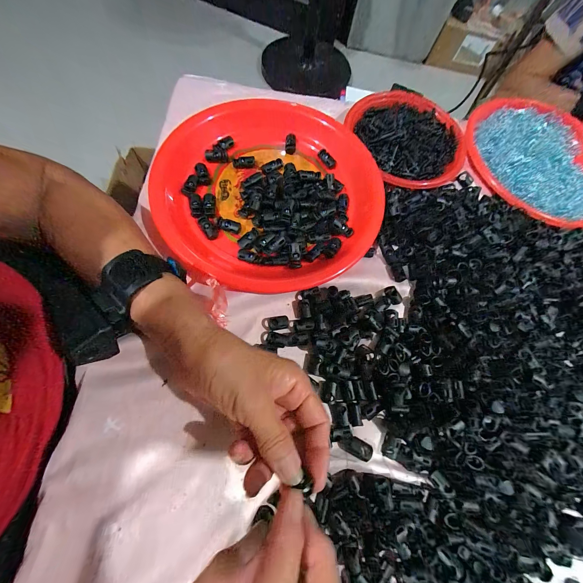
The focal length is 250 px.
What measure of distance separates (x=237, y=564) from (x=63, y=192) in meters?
0.297

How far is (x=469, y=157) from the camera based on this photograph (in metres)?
0.328

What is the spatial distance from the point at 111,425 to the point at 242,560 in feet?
0.517

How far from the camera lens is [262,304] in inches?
10.43

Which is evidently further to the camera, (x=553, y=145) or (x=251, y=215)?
(x=553, y=145)

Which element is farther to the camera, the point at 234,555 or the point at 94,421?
the point at 94,421

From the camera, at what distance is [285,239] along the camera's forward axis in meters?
0.277

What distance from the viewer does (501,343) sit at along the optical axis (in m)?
0.248

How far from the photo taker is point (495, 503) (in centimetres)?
21.0

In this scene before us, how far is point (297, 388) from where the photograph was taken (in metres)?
0.196

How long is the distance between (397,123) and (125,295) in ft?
1.251

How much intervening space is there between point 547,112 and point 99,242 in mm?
623

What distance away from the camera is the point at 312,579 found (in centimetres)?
12.4

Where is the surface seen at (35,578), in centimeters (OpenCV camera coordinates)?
(-18.6, 20.8, 18.1)

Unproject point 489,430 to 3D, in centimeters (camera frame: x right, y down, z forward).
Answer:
(17.3, 12.2, 21.8)

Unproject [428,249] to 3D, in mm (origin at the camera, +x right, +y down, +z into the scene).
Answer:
(152, -46, 278)

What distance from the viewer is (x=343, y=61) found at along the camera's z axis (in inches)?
42.46

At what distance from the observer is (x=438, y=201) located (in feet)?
0.985

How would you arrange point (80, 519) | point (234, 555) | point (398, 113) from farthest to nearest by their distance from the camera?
point (398, 113)
point (80, 519)
point (234, 555)

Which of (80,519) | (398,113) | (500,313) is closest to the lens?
(80,519)

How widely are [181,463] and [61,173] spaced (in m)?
0.277

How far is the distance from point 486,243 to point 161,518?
39.2 centimetres

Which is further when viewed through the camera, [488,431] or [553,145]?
[553,145]
